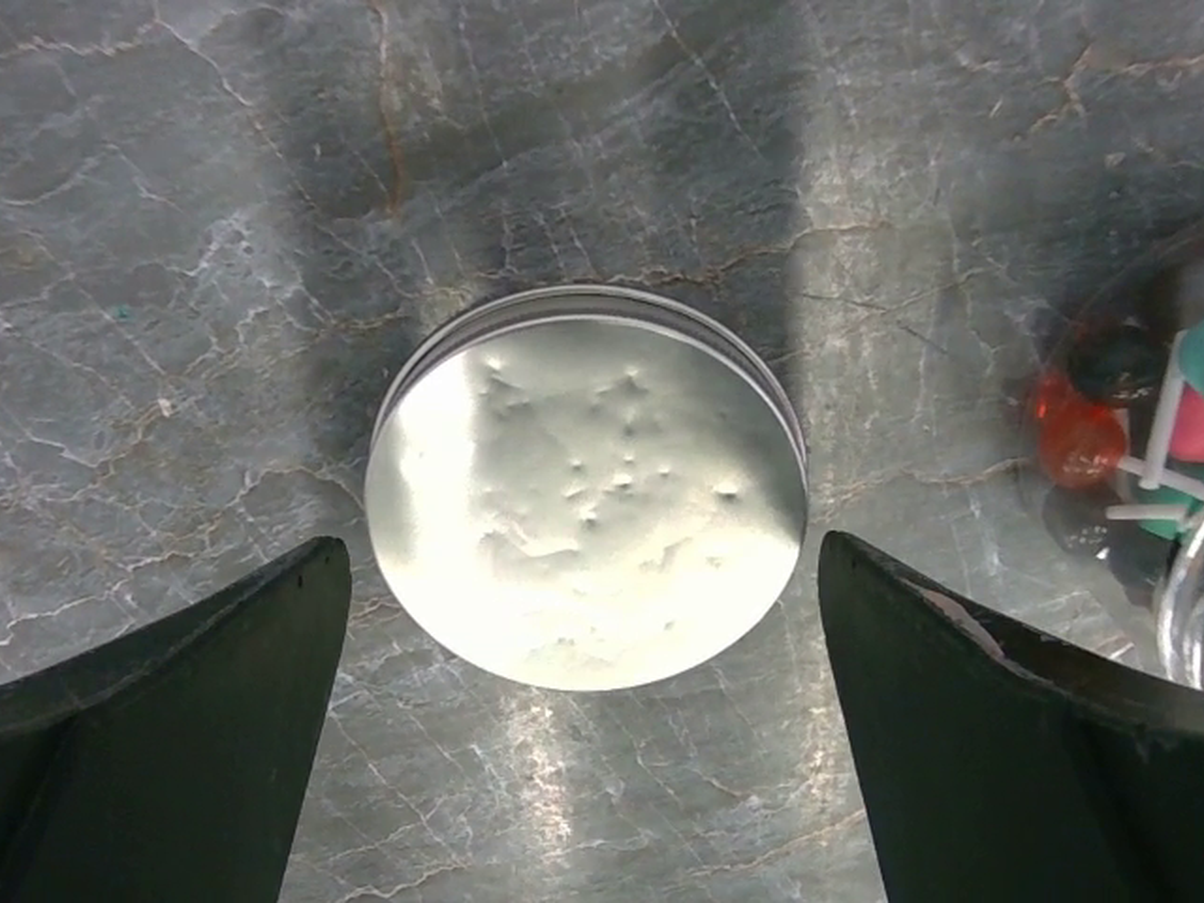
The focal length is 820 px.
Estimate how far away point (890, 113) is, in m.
0.128
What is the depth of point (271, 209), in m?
0.135
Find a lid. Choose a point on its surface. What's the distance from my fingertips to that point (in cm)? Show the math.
Where the fingertips would meet: at (579, 556), depth ≈ 14.9 cm
Lid: at (586, 469), depth ≈ 14.0 cm
Forward = object depth - fingertip depth = 14.0 - 14.9 = -0.9 cm
Right of the fingertips ≈ 0.1 cm
Down from the fingertips ≈ -1.6 cm
Straight-line distance = sqrt(forward^2 + right^2 + down^2) = sqrt((-0.9)^2 + 0.1^2 + (-1.6)^2) = 1.8 cm
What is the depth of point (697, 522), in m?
0.145
